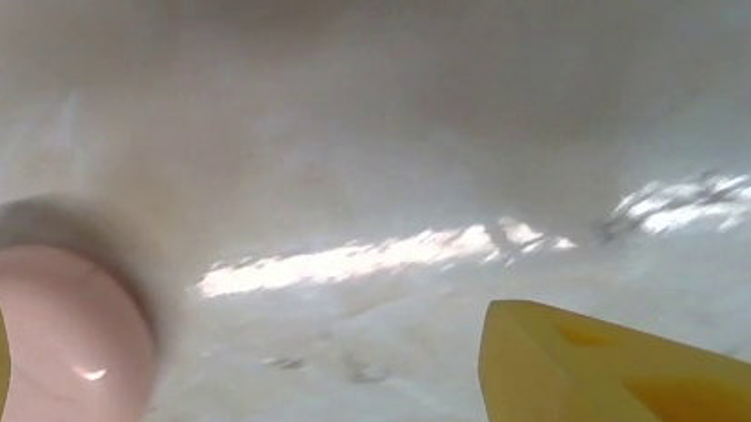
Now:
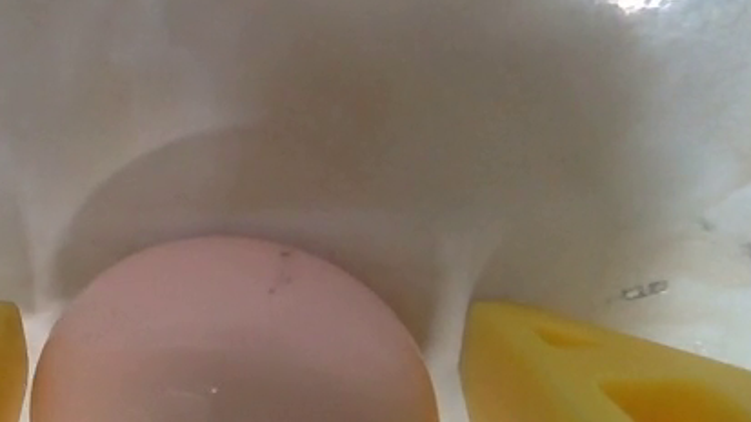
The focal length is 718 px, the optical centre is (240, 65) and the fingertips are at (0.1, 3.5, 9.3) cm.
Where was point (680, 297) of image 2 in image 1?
[309, 376]
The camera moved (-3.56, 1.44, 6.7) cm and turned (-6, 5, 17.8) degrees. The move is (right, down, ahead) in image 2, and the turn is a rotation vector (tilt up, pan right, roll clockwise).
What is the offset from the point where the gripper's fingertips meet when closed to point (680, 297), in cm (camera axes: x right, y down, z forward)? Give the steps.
Match in image 1: (309, 376)
Lens distortion: small
Corrected for the turn = (309, 376) rotated by (6, -5, -17.8) degrees = (322, 264)
Disparity in x = 322 - 680 = -358 px
Pixels from centre = 322 - 240 = 82 px
Depth = (focal length * move right - pixels from centre * move ahead) / disparity = (718 * (-3.56) - 82 * 6.7) / (-358) = (-2556.08 - 549.4) / (-358) = -3105.48 / (-358) = 8.7 cm
Right of the camera = (x - centre x) * depth / focal length = (680 - 240) * 8.7 / 718 = 5.3 cm
Down from the camera = (y - centre y) * depth / focal length = (297 - 65) * 8.7 / 718 = 2.8 cm
From the fingertips = (right, down, depth) - fingertips = (5.3, 2.8, 8.7) - (0.1, 3.5, 9.3) = (5.2, -0.7, -0.6) cm
Would closing now pinch that exact spot? no
